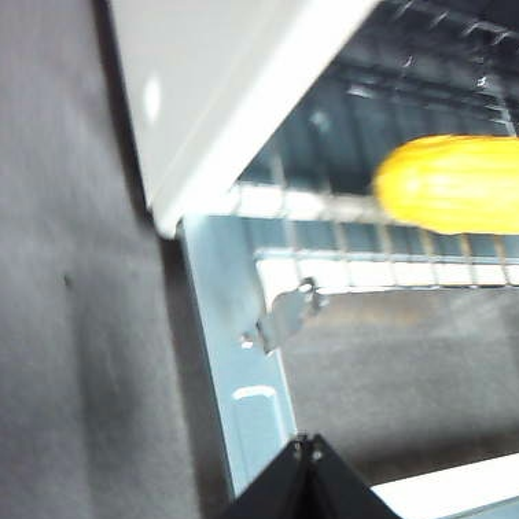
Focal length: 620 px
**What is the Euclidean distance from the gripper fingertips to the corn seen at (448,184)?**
I estimate 18.5 cm.

